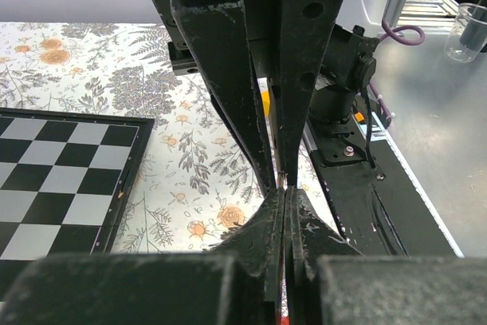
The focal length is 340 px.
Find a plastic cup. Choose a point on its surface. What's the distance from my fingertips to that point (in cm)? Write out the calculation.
Where the fingertips would meet: pixel (289, 196), depth ~ 14.9 cm
Plastic cup: pixel (471, 30), depth ~ 67.2 cm
Forward = object depth - fingertip depth = 67.2 - 14.9 = 52.3 cm
Right of the fingertips ~ 35.3 cm
Down from the fingertips ~ -26.0 cm
Distance = sqrt(forward**2 + right**2 + down**2) = sqrt(52.3**2 + 35.3**2 + (-26.0)**2) = 68.2 cm
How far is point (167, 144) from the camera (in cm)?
43.8
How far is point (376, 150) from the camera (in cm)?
48.2
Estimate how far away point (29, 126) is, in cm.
39.9
